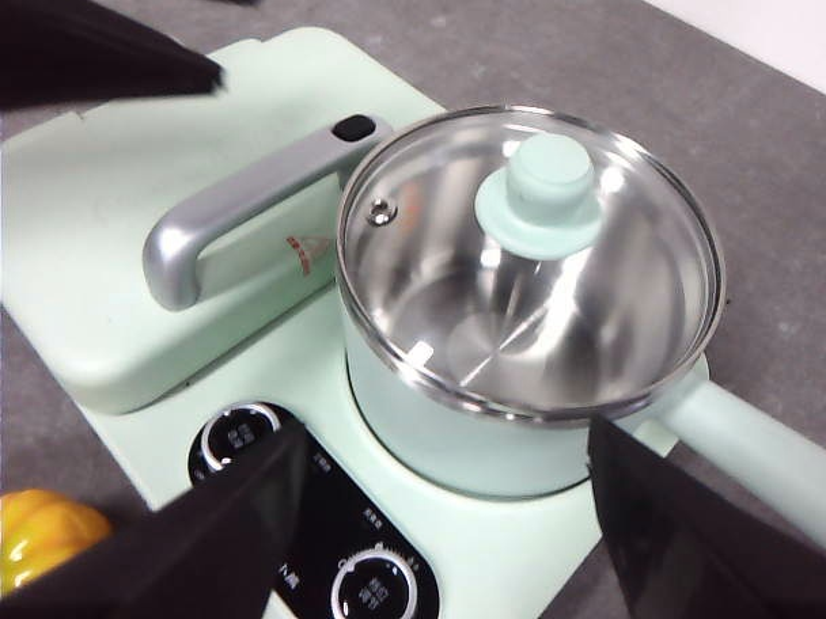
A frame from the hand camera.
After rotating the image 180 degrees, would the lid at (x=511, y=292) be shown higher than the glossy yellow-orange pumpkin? no
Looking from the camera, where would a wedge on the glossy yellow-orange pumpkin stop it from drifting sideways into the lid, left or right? right
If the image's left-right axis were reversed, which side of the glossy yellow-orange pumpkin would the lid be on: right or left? left
